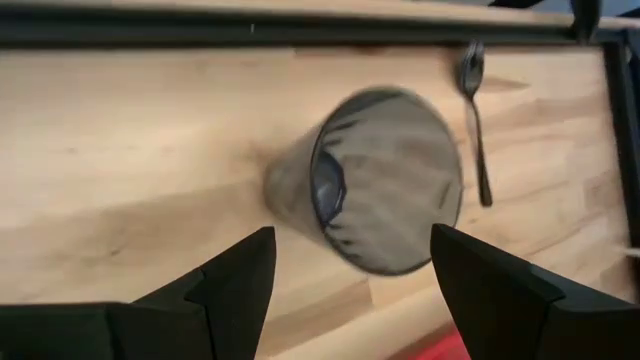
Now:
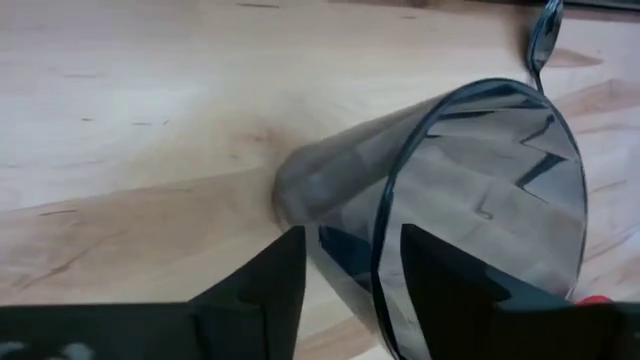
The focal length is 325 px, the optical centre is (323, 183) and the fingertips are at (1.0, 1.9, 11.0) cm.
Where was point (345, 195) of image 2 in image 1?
[299, 193]
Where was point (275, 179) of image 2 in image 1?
[265, 185]
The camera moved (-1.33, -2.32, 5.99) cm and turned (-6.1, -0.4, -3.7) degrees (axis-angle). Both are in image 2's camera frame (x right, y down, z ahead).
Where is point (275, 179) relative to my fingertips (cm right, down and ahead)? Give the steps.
Same point in image 1: (265, 185)
Lens distortion: small
Without the rotation = (265, 185) rotated by (6.1, 0.4, 3.7) degrees = (268, 147)
Shift in y = 147 - 179 = -32 px
Pixels from centre = 147 - 183 = -36 px
Depth = (focal length · move down - pixels from centre · move ahead) / shift = (325 · (-2.32) - (-36) · 5.99) / (-32) = (-754 - (-215.64)) / (-32) = -538.36 / (-32) = 16.8 cm
Right of the camera = (x - centre x) · depth / focal length = (275 - 323) · 16.8 / 325 = -2.5 cm
Down from the camera = (y - centre y) · depth / focal length = (179 - 183) · 16.8 / 325 = -0.2 cm
Offset = (right, down, depth) - fingertips = (-2.5, -0.2, 16.8) - (1.0, 1.9, 11.0) = (-3.5, -2.1, 5.8) cm
If I closed now, would that point be between the fingertips? no
